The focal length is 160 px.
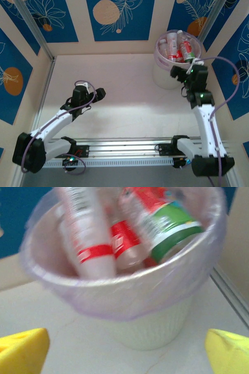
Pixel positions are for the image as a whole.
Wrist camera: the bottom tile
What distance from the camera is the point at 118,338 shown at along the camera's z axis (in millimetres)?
357

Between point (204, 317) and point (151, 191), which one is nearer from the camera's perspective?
point (151, 191)

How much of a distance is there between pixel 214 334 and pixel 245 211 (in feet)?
1.301

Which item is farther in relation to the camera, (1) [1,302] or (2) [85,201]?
(1) [1,302]

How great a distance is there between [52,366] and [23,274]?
374mm

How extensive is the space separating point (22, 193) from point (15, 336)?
1.546ft

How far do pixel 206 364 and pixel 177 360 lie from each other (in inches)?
2.34

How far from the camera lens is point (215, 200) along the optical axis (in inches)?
6.83

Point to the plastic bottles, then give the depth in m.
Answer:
[93, 242], 0.196 m

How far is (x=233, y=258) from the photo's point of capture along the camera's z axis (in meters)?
0.439

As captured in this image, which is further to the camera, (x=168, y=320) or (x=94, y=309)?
(x=168, y=320)

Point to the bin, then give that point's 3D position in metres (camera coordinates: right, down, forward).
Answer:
(130,292), at (0.005, 0.011, 0.150)

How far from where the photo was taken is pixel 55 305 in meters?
0.532

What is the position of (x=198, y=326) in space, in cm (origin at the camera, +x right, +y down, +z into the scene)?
(17.8, 11.1, 38.7)

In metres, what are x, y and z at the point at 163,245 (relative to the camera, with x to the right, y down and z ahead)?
(0.039, -0.035, 0.159)

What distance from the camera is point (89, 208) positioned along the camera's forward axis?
0.645 ft

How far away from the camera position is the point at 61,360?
0.414 meters

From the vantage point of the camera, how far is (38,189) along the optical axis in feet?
1.361

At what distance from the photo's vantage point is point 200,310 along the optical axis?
410 mm
